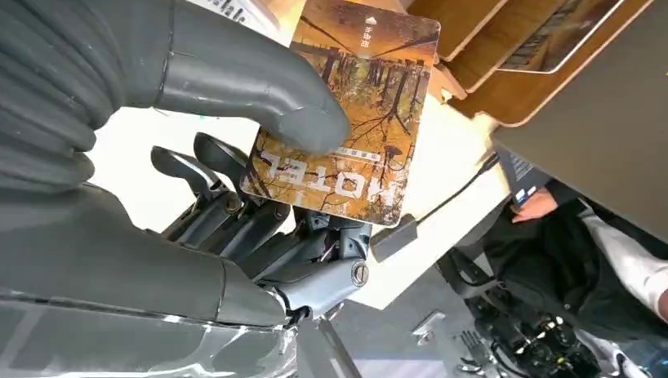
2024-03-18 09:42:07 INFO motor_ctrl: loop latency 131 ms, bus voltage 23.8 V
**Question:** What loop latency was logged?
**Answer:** 131 ms

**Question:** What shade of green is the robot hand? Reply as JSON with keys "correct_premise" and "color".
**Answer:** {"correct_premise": false, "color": "dark grey or black"}

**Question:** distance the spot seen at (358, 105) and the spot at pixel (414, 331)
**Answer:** The distance is about 143.8 inches.

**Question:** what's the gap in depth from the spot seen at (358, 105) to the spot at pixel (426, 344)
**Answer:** Around 145.9 inches, I think.

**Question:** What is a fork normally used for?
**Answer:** Eating food

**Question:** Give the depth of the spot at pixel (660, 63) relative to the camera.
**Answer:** Looks like 13.7 inches.

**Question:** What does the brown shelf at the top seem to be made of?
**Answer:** Wood

